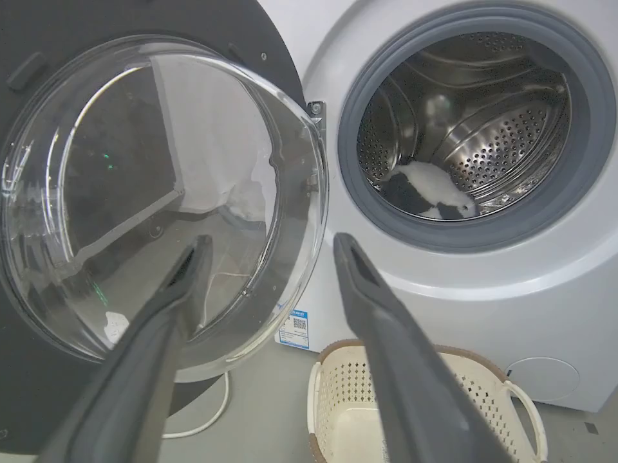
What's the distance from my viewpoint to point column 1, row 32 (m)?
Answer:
Approx. 0.151 metres.
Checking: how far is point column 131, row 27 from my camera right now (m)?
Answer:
Approx. 0.210 metres.
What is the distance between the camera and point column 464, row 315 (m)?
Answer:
Approx. 0.554 metres.
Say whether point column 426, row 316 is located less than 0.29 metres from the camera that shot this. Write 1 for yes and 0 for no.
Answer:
0
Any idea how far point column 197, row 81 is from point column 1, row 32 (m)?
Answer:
Approx. 0.125 metres.
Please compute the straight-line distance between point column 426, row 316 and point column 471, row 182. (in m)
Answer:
Approx. 0.369 metres.
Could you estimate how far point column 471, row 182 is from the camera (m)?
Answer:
Approx. 0.764 metres.
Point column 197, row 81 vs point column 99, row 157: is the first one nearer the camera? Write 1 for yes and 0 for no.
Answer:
0
